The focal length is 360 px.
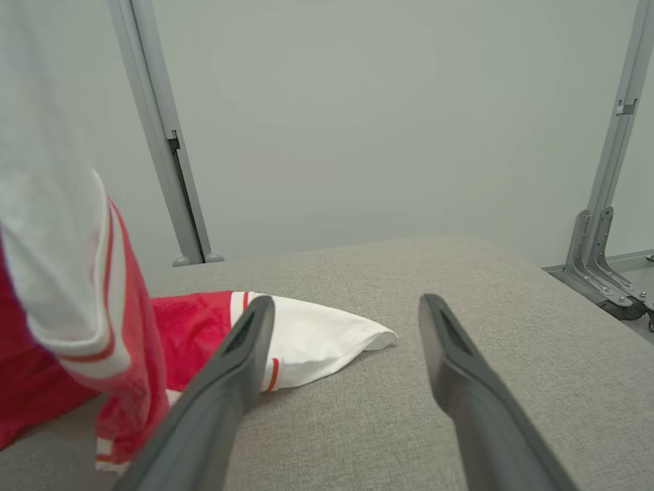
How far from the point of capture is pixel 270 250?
0.862 meters

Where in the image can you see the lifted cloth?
(19,223)

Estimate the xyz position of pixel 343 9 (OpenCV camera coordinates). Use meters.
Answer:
(0.031, -0.443, 0.699)

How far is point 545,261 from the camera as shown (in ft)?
3.249

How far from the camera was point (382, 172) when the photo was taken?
32.66 inches

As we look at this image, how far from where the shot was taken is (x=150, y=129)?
0.728 meters

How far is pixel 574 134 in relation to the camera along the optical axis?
0.861 m

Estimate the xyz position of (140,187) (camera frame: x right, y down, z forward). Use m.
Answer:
(-0.389, -0.121, 0.767)

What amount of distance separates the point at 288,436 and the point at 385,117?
0.705m

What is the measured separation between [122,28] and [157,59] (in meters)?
0.069

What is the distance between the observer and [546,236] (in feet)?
3.159

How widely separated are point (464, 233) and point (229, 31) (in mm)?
686

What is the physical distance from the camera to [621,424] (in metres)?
0.215

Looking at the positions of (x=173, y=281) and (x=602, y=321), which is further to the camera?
(x=173, y=281)

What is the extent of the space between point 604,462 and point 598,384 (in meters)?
0.072

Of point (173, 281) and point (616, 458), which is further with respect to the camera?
point (173, 281)

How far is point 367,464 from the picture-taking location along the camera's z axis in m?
0.203
